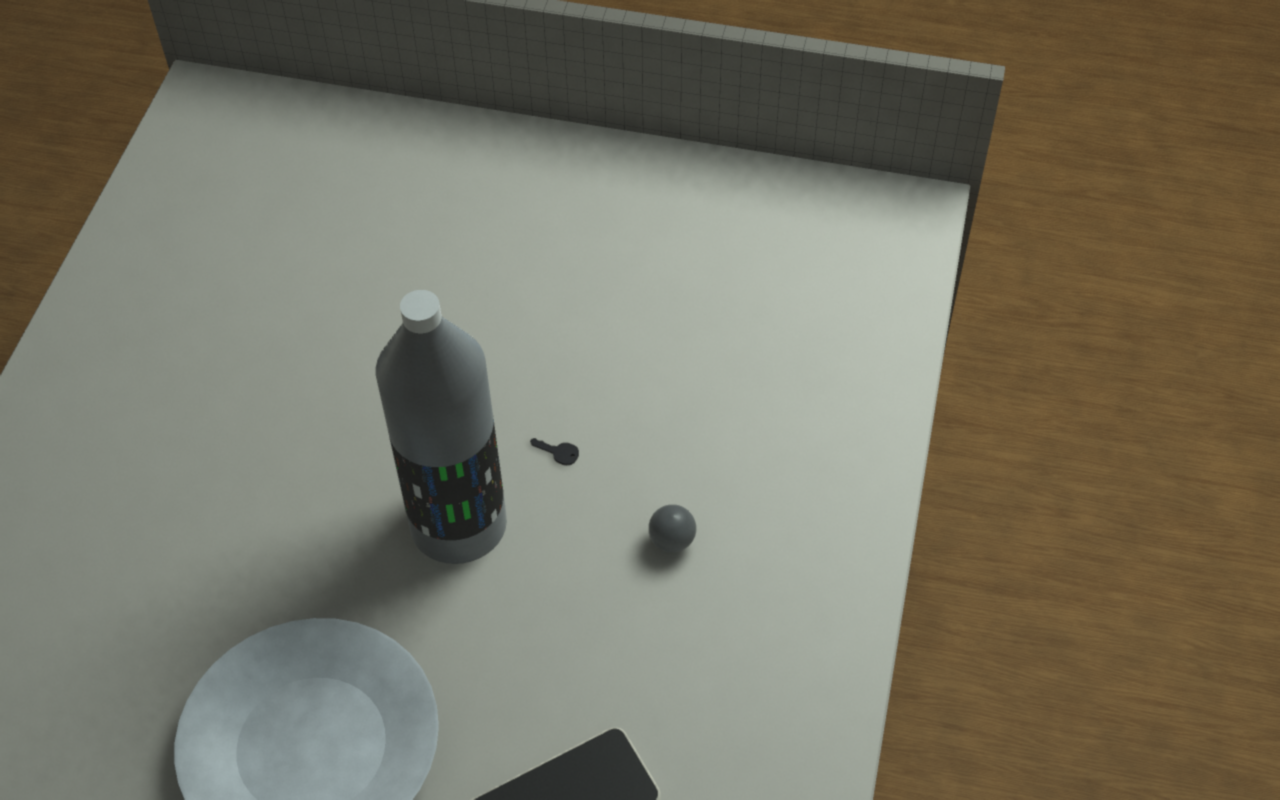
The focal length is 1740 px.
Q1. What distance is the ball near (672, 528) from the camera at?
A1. roughly 1.52 meters

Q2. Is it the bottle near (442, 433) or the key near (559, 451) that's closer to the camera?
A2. the bottle

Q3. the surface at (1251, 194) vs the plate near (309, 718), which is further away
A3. the surface at (1251, 194)

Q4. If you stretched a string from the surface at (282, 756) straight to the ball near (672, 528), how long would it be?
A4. roughly 0.38 meters

